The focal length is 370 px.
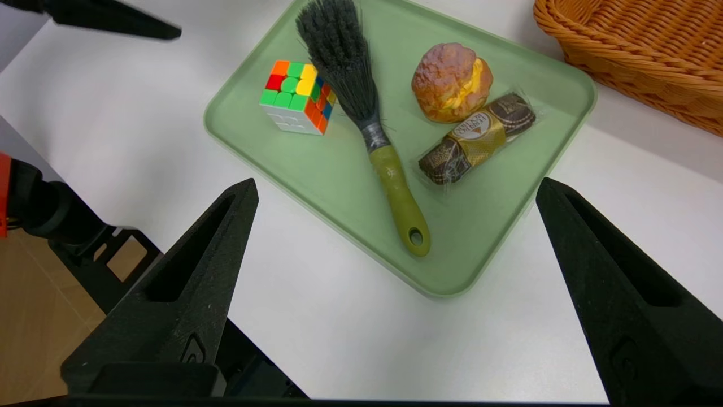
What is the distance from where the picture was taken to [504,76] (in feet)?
1.267

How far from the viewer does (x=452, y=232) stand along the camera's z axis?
350 millimetres

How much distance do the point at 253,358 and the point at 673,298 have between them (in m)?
0.491

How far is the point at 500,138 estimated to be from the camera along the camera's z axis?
0.342m

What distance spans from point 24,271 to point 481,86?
185.8cm

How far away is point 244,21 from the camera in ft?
1.670

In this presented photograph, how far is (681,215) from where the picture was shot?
12.25 inches

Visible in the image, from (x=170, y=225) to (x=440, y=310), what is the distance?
1.063 feet

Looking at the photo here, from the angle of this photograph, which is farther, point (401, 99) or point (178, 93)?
point (178, 93)

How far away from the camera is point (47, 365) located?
128.1 centimetres

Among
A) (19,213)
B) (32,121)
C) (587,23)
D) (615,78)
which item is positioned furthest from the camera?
(32,121)

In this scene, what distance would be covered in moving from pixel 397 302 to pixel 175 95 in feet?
1.331

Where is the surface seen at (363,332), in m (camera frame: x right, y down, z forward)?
(-0.001, 0.119, 0.345)

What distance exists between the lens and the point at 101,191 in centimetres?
47.7

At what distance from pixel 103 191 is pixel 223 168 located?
0.178 meters

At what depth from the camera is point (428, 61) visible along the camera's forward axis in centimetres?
34.9

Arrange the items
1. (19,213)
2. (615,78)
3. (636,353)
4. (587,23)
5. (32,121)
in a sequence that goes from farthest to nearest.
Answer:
(32,121)
(19,213)
(587,23)
(615,78)
(636,353)

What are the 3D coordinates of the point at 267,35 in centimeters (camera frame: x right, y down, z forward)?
(-12.6, -22.1, 47.5)

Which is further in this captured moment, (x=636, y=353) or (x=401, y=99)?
(x=401, y=99)

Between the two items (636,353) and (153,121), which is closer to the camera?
(636,353)

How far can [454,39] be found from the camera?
414 mm

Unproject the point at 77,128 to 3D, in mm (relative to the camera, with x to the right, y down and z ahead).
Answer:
(-415, -112, 525)

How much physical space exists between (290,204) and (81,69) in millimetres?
443
